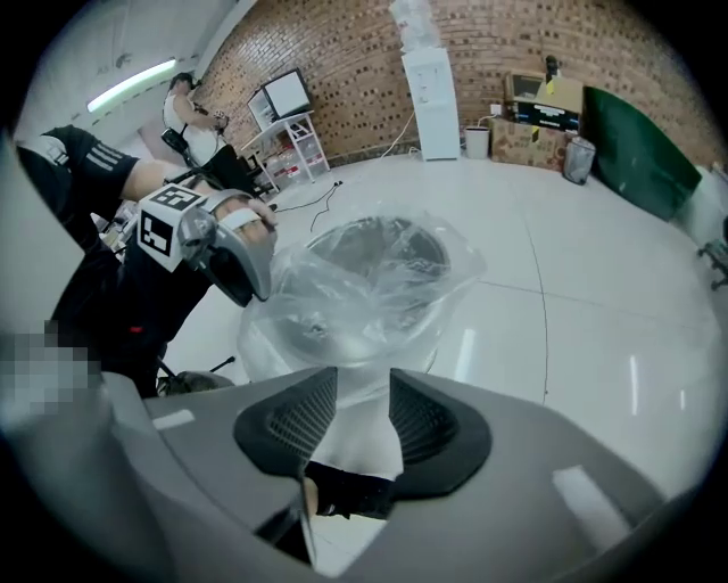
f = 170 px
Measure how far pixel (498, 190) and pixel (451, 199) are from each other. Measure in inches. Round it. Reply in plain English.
The real-world distance between pixel (498, 190) and pixel (451, 199) is approximately 11 in.
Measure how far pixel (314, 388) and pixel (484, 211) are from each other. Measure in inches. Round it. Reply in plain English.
The real-world distance between pixel (314, 388) and pixel (484, 211) is approximately 35 in.
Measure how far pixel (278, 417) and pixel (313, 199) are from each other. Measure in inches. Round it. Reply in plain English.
The real-world distance between pixel (278, 417) and pixel (313, 199) is approximately 60 in.
